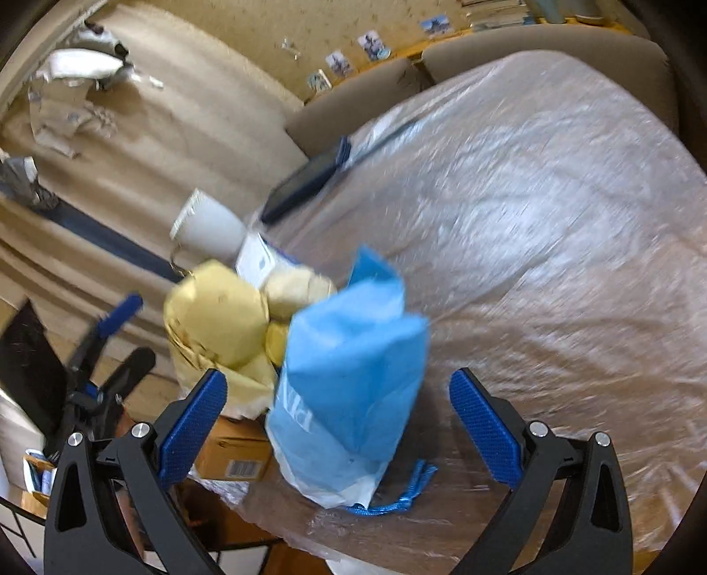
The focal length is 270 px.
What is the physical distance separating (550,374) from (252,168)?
156.6cm

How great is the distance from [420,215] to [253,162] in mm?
1430

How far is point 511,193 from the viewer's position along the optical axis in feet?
0.500

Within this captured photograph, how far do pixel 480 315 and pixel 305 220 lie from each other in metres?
0.247

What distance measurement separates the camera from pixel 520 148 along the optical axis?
6.11 inches

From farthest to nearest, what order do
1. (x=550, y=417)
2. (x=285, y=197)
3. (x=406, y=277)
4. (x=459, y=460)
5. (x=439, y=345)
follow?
1. (x=285, y=197)
2. (x=406, y=277)
3. (x=439, y=345)
4. (x=459, y=460)
5. (x=550, y=417)

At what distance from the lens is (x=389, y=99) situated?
896mm

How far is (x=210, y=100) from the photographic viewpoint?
1.040 m

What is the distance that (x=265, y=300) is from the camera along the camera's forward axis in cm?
18.8

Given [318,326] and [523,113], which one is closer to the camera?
[318,326]

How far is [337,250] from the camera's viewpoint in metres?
0.261

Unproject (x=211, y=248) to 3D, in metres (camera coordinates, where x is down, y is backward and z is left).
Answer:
(-0.080, -0.398, 0.208)

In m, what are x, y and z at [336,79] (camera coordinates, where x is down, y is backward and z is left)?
(-1.152, -1.104, 0.023)

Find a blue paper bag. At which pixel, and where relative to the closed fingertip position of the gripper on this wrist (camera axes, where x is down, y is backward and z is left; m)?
(349, 389), offset (0.000, 0.024, -0.002)

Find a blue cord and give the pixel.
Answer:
(407, 503)

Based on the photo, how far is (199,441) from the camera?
77 millimetres

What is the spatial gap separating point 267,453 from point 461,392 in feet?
0.591

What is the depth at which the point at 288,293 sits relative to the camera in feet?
0.605

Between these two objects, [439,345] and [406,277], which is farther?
[406,277]
